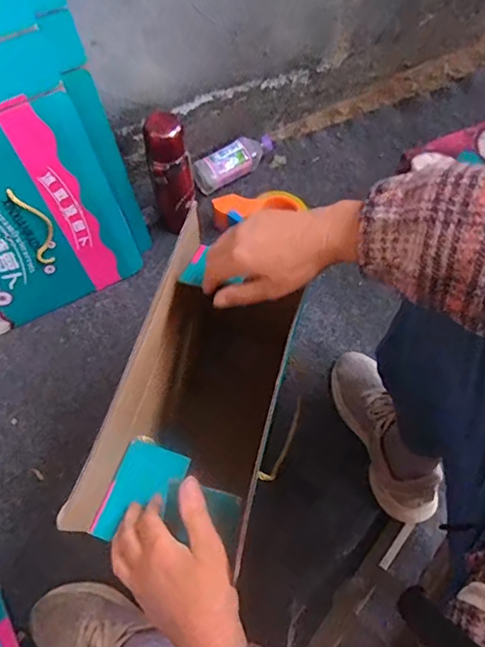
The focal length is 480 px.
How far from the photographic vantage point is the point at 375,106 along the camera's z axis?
1037mm

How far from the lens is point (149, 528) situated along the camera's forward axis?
15.63 inches

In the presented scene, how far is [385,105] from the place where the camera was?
104.1cm

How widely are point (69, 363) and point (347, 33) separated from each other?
0.782 m

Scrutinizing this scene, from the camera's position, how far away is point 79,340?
0.814 m

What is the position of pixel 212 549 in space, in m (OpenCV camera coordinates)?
(-0.023, 0.172, 0.364)

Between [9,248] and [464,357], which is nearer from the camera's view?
[464,357]

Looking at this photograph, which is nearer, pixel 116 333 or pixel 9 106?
pixel 9 106

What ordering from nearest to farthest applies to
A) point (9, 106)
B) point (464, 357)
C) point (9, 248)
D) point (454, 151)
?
point (464, 357)
point (9, 106)
point (9, 248)
point (454, 151)

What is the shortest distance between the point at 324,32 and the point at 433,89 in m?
0.337

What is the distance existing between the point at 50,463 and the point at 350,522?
0.458m

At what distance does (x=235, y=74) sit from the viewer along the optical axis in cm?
82.7

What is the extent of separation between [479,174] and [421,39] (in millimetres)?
857

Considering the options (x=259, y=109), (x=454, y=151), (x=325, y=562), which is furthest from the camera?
(x=259, y=109)

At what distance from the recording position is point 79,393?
77.8 cm

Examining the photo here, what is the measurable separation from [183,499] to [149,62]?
643 millimetres

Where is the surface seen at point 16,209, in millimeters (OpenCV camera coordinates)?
(-325, -164, 687)

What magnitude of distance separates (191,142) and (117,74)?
0.209 metres

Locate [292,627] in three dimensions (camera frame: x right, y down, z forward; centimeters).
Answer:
(6.6, 39.8, 62.6)

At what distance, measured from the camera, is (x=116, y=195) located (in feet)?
2.468

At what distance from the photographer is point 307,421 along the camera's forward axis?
732 mm

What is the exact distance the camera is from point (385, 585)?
2.125 feet
